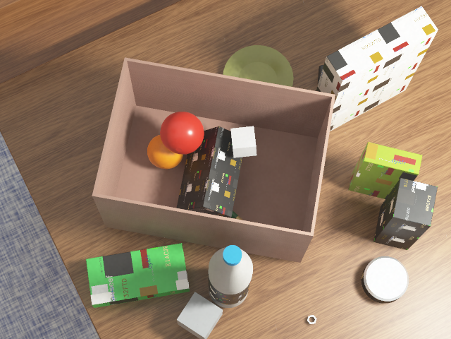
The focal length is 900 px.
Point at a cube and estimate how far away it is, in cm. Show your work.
Position in the image: (199, 316)
Opposite edges: (190, 331), (209, 301)
Size in pixels = sqrt((209 - 190)^2 + (331 - 301)^2) = 36 px
True size: about 6.3 cm
Depth = focal length * true size / size in pixels = 900 * 6.3 / 36 = 157.5 cm
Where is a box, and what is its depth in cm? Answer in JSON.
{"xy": [405, 214], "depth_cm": 156.2}
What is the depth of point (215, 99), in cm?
170.6
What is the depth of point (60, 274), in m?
2.503
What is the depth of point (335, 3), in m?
1.896
